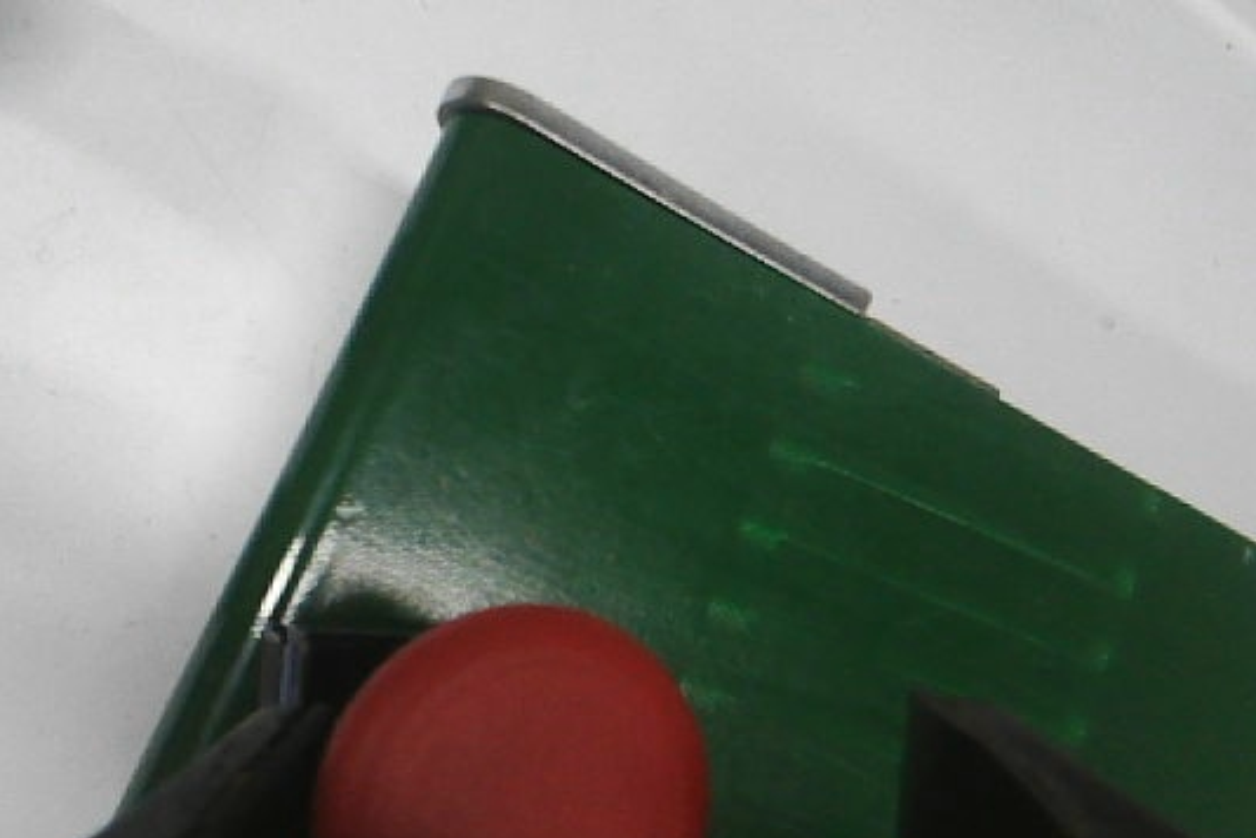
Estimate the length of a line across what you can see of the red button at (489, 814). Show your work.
True size ≈ 3.5 cm
Endpoints: (316, 814), (704, 814)
Size in pixels = 704 - 316 = 388 px
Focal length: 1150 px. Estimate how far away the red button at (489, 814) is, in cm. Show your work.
Depth = focal length · true size / size in pixels = 1150 · 3.5 / 388 = 10.4 cm
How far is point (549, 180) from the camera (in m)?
0.19
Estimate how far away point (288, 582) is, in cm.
17.5
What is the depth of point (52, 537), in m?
0.23
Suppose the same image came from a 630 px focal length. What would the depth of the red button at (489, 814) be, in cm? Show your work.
Depth = focal length · true size / size in pixels = 630 · 3.5 / 388 = 5.7 cm
